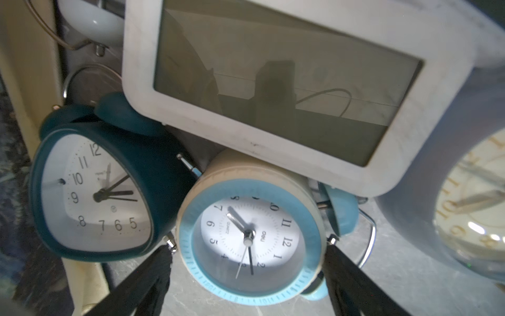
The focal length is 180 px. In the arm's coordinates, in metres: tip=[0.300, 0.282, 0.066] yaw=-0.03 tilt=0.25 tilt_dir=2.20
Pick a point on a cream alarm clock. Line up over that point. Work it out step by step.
Cream alarm clock: at (250, 235)
Spot straight below the gripper: (250, 245)
Offset right in the image ≈ 0.000 m
Offset up in the image ≈ 0.005 m
Image right, in the arm's axes = (cos(yaw), sin(yaw)) = (cos(-0.03), sin(-0.03)) = (1.000, -0.030)
Image up, in the arm's axes = (-sin(yaw), cos(yaw)) = (0.030, 1.000)
Move = offset right × image right + offset up × image up = 0.000 × (1.000, -0.030) + 0.005 × (0.030, 1.000) = (0.000, 0.005) m
Goal = tip + move = (0.300, 0.282) + (0.000, 0.005) = (0.300, 0.287) m
Length of the move = √(0.000² + 0.005²) = 0.005 m
Lined up to begin with (within 0.02 m)? 0.005 < 0.02, so yes
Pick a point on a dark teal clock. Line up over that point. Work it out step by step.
Dark teal clock: at (93, 192)
Spot straight below the gripper: (250, 245)
Offset right in the image ≈ -0.101 m
Offset up in the image ≈ 0.022 m
Image right, in the arm's axes = (cos(yaw), sin(yaw)) = (cos(-0.03), sin(-0.03)) = (1.000, -0.030)
Image up, in the arm's axes = (-sin(yaw), cos(yaw)) = (0.030, 1.000)
Move = offset right × image right + offset up × image up = -0.101 × (1.000, -0.030) + 0.022 × (0.030, 1.000) = (-0.100, 0.025) m
Goal = tip + move = (0.300, 0.282) + (-0.100, 0.025) = (0.200, 0.307) m
Length of the move = √((-0.100)² + 0.025²) = 0.103 m
Lined up to begin with (within 0.02 m)? 0.103 ≥ 0.02, so no
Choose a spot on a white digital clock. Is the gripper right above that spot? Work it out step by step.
White digital clock: at (273, 90)
Spot straight below the gripper: (250, 245)
Offset right in the image ≈ 0.010 m
Offset up in the image ≈ 0.078 m
Image right, in the arm's axes = (cos(yaw), sin(yaw)) = (cos(-0.03), sin(-0.03)) = (1.000, -0.030)
Image up, in the arm's axes = (-sin(yaw), cos(yaw)) = (0.030, 1.000)
Move = offset right × image right + offset up × image up = 0.010 × (1.000, -0.030) + 0.078 × (0.030, 1.000) = (0.012, 0.078) m
Goal = tip + move = (0.300, 0.282) + (0.012, 0.078) = (0.312, 0.360) m
Length of the move = √(0.012² + 0.078²) = 0.079 m
Lined up (within 0.02 m)? 0.079 ≥ 0.02, so no
